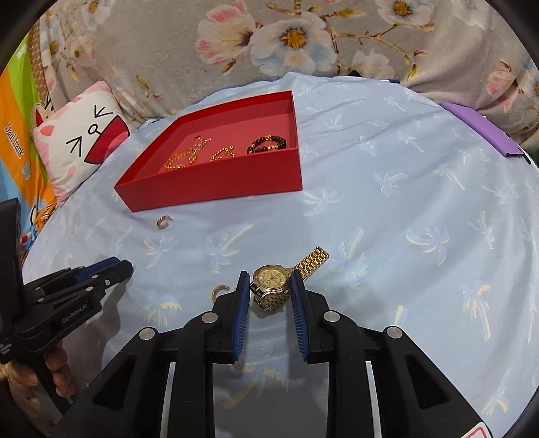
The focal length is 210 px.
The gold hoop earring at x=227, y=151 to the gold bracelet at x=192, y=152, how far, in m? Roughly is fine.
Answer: 0.07
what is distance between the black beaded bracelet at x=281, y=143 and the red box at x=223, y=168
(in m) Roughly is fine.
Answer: 0.12
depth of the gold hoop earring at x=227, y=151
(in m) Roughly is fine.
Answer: 0.30
